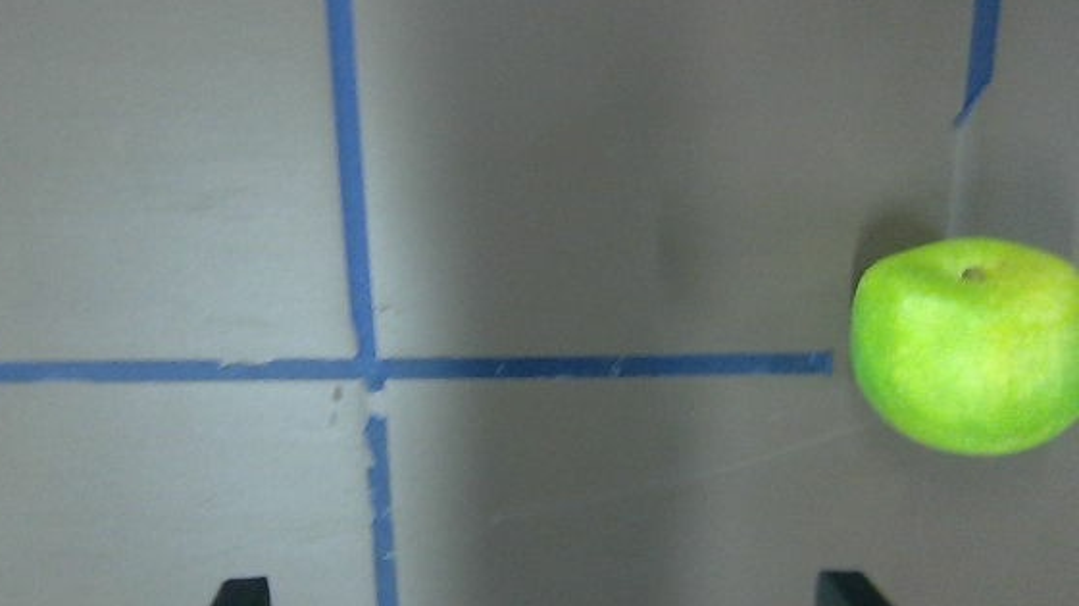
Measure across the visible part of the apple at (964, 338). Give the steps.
True size ≈ 7.8 cm
Opposite edges: (964, 239), (964, 453)
Apparent size = 453 - 239 = 214 px
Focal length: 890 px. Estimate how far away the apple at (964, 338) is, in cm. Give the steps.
Depth = focal length · true size / apparent size = 890 · 7.8 / 214 = 32.4 cm
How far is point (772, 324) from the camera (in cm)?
36.5
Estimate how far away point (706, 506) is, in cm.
38.8
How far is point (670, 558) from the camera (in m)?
0.40
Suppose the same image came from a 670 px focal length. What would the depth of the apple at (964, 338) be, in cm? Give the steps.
Depth = focal length · true size / apparent size = 670 · 7.8 / 214 = 24.4 cm
